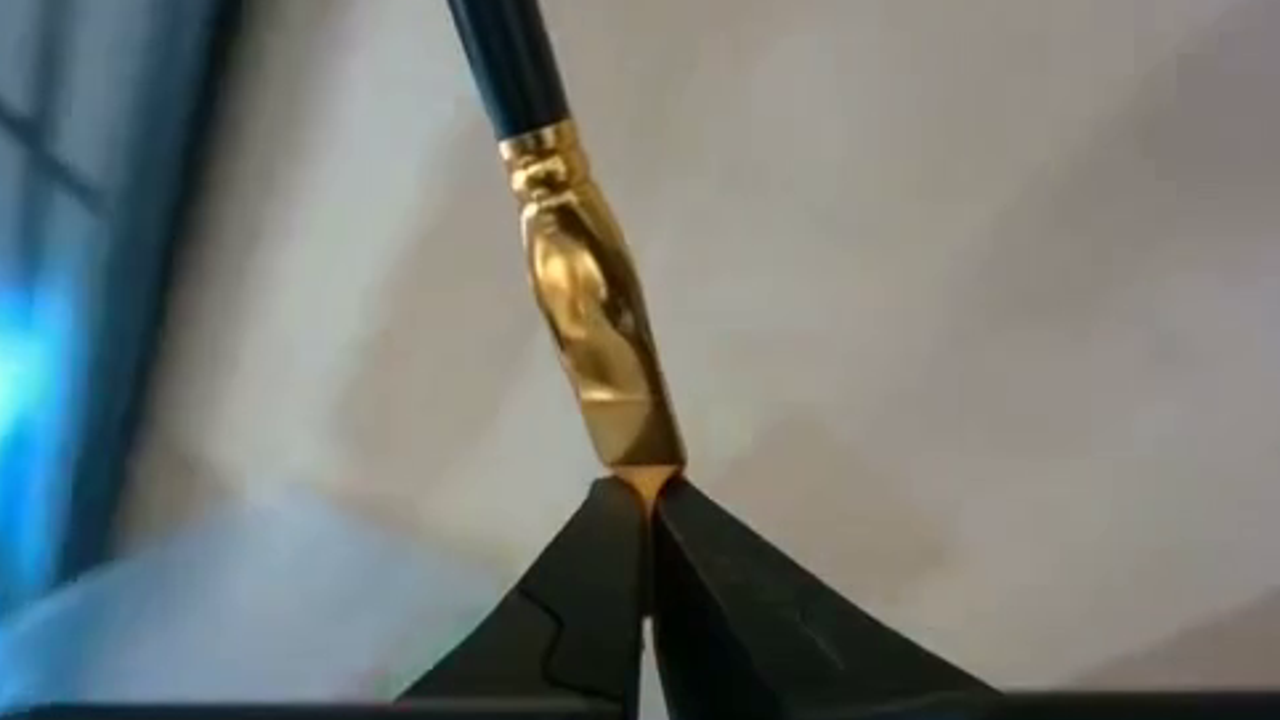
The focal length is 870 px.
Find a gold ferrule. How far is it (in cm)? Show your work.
Position in the image: (585, 280)
Endpoints: (535, 132), (655, 492)
Size in the image = √((655 − 535)² + (492 − 132)²) = 379 px
Physical size ≈ 4.1 cm
Distance from the camera = focal length × physical size / size in the image = 870 × 4.1 / 379 = 9.4 cm
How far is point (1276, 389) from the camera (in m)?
0.127
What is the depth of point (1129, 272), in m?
0.130
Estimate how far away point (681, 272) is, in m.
0.168
